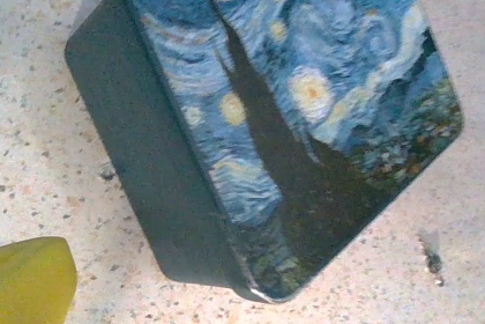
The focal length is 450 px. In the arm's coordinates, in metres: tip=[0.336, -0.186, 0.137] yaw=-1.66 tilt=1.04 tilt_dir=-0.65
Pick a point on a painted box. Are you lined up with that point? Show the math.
Painted box: at (268, 93)
Where the gripper would land if lowered vertically: (88, 260)
Error right in the image ≈ 0.032 m
Error up in the image ≈ 0.059 m
Image right, in the arm's axes = (cos(yaw), sin(yaw)) = (cos(-1.66), sin(-1.66)) = (-0.089, -0.996)
Image up, in the arm's axes = (-sin(yaw), cos(yaw)) = (0.996, -0.089)
Move = error right × image right + error up × image up = 0.032 × (-0.089, -0.996) + 0.059 × (0.996, -0.089) = (0.056, -0.037) m
New position = tip + move = (0.336, -0.186) + (0.056, -0.037) = (0.392, -0.223) m
Length of the move = √(0.056² + (-0.037)²) = 0.067 m
Lined up (within 0.02 m)? 0.067 ≥ 0.02, so no
